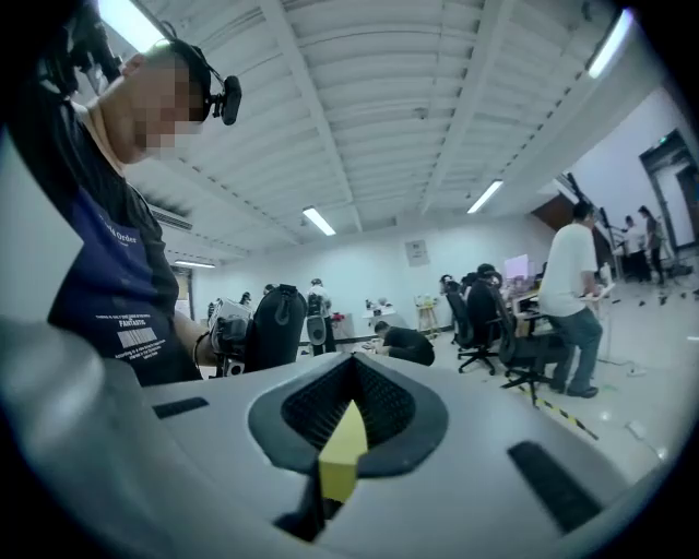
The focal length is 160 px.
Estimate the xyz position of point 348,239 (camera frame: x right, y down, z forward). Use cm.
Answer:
(-6.9, -84.3, 441.0)

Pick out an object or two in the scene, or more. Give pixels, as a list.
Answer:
- case (273, 325)

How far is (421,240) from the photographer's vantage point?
3.872m

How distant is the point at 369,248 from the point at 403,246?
2.831 ft

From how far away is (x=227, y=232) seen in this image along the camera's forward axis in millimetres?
3449

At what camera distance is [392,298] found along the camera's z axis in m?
3.863

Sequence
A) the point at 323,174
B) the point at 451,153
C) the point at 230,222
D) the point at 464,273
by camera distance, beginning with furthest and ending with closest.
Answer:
the point at 464,273, the point at 230,222, the point at 323,174, the point at 451,153

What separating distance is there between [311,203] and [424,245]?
277.7 centimetres

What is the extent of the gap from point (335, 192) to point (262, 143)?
5.008ft

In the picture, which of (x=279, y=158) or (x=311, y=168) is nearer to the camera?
(x=279, y=158)

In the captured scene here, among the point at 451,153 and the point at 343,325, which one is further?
the point at 343,325

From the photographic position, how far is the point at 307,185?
250.5 centimetres

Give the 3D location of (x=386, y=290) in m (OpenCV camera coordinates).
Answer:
(0.842, 0.495, 3.934)

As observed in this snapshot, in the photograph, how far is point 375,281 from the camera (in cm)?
404.6

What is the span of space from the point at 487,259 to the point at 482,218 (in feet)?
3.674

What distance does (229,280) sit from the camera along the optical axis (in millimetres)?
5121

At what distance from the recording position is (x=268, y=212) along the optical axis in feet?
10.115

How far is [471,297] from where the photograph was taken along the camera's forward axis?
1.689m
